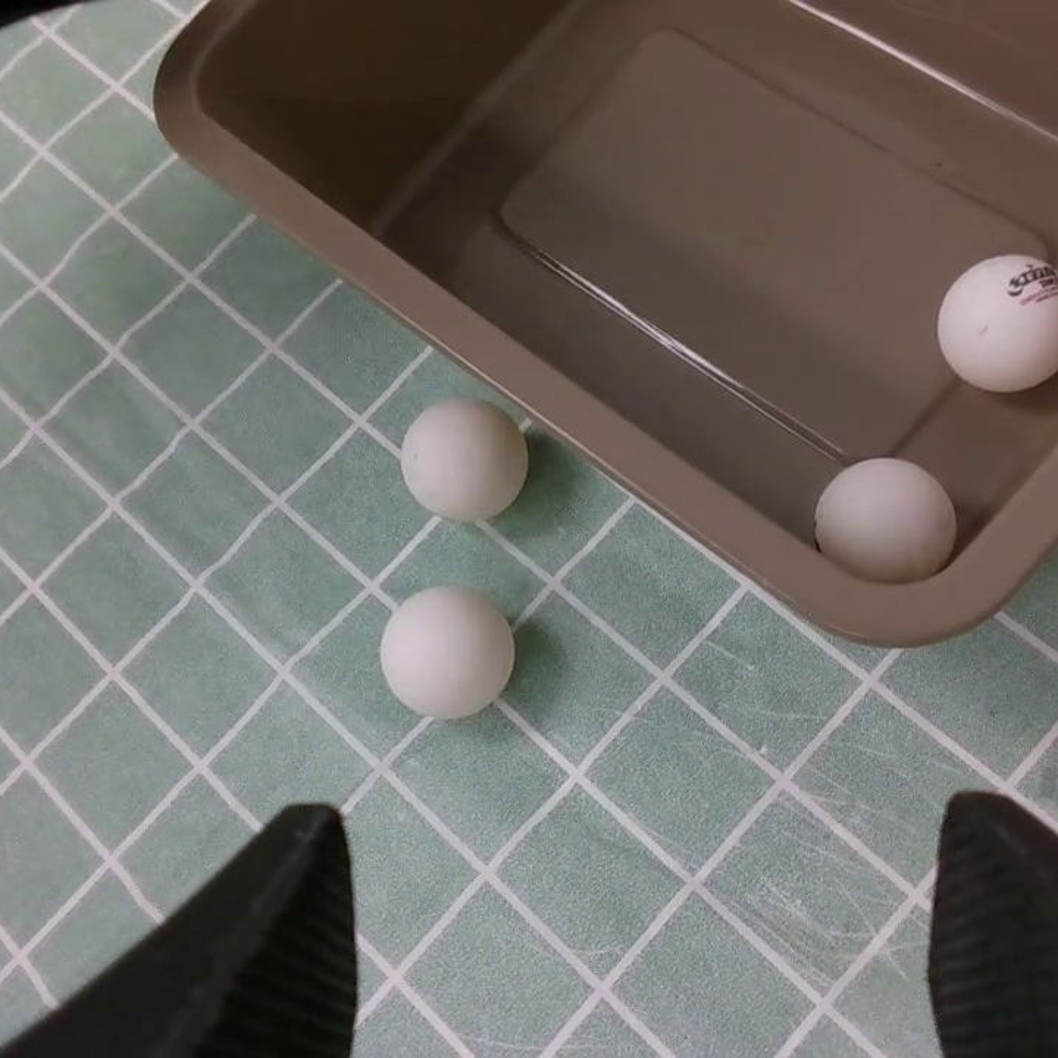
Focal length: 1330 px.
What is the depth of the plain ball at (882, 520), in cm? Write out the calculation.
Actual span ≈ 3.9 cm
Endpoints: (816, 520), (955, 520)
Span in pixels = 955 - 816 = 139 px
Distance = focal length · actual span / span in pixels = 1330 · 3.9 / 139 = 37.3 cm
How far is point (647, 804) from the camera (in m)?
0.395
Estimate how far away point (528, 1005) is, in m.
0.382
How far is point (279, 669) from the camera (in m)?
0.435
